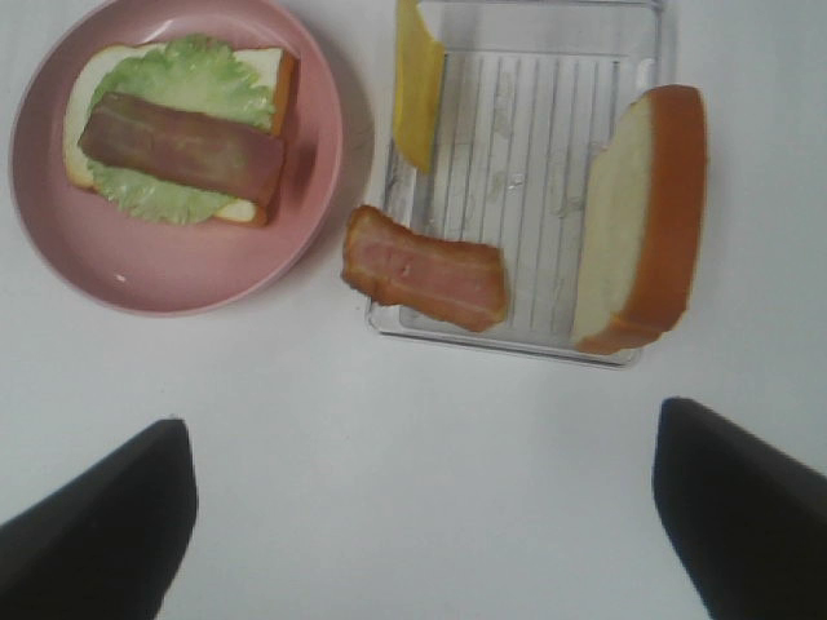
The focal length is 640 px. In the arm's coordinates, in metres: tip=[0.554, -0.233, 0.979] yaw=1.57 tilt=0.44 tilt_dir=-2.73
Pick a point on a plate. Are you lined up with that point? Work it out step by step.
Plate: pixel (145, 268)
Spot straight below the gripper: (483, 358)
Error right in the image ≈ -0.205 m
Error up in the image ≈ 0.052 m
Image right, in the arm's axes = (cos(yaw), sin(yaw)) = (cos(1.57), sin(1.57)) = (0.001, 1.000)
Image up, in the arm's axes = (-sin(yaw), cos(yaw)) = (-1.000, 0.001)
Move = error right × image right + error up × image up = -0.205 × (0.001, 1.000) + 0.052 × (-1.000, 0.001) = (-0.052, -0.205) m
New position = tip + move = (0.554, -0.233) + (-0.052, -0.205) = (0.502, -0.438) m
Distance to move = √((-0.052)² + (-0.205)²) = 0.211 m
Lined up (within 0.02 m)? 0.211 ≥ 0.02, so no
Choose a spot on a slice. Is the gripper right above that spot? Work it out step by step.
Slice: pixel (648, 180)
Spot straight below the gripper: (483, 358)
Error right in the image ≈ 0.064 m
Error up in the image ≈ 0.072 m
Image right, in the arm's axes = (cos(yaw), sin(yaw)) = (cos(1.57), sin(1.57)) = (0.001, 1.000)
Image up, in the arm's axes = (-sin(yaw), cos(yaw)) = (-1.000, 0.001)
Move = error right × image right + error up × image up = 0.064 × (0.001, 1.000) + 0.072 × (-1.000, 0.001) = (-0.072, 0.064) m
New position = tip + move = (0.554, -0.233) + (-0.072, 0.064) = (0.482, -0.169) m
Distance to move = √((-0.072)² + 0.064²) = 0.096 m
Lined up (within 0.02 m)? 0.096 ≥ 0.02, so no
